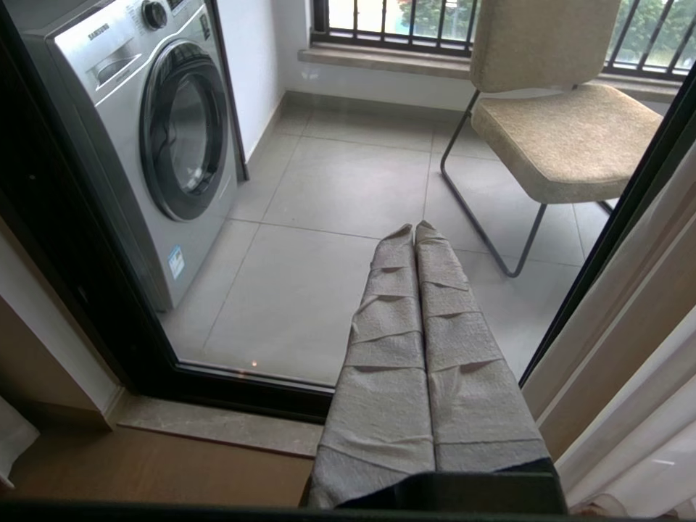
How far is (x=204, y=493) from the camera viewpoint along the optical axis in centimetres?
97.4

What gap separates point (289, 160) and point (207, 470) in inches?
39.47

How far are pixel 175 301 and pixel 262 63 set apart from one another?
2.724 ft

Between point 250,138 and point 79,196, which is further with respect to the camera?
point 250,138

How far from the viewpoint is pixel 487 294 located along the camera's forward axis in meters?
1.276

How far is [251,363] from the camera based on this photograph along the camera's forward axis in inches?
45.68

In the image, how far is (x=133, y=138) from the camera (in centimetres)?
91.2

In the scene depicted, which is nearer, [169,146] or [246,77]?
[169,146]

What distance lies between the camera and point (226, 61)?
1.263 m

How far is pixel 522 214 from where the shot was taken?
1449 mm

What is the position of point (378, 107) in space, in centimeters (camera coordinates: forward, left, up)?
(175.0, -11.5, 57.1)

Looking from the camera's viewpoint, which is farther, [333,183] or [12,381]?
[333,183]

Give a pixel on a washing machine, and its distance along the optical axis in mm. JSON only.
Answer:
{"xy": [156, 137], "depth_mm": 982}

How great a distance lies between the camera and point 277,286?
4.281 ft

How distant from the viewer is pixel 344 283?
1.308 meters

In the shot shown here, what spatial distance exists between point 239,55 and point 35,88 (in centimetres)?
83.2

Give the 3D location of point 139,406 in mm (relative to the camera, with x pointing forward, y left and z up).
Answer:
(1099, 478, -335)

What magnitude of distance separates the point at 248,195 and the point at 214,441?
775 millimetres
